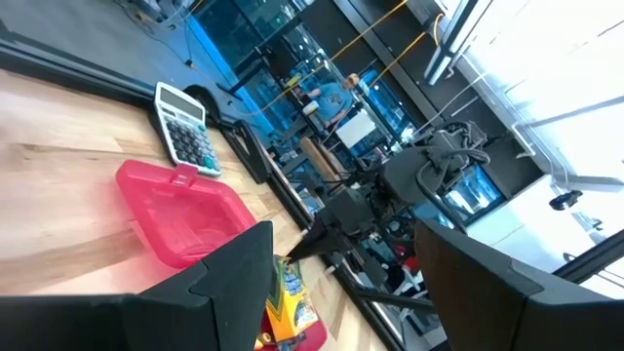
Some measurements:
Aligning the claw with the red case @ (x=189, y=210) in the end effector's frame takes 17.9 cm to the left and 12.8 cm down.
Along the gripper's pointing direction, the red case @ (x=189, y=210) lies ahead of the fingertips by 28.5 cm.
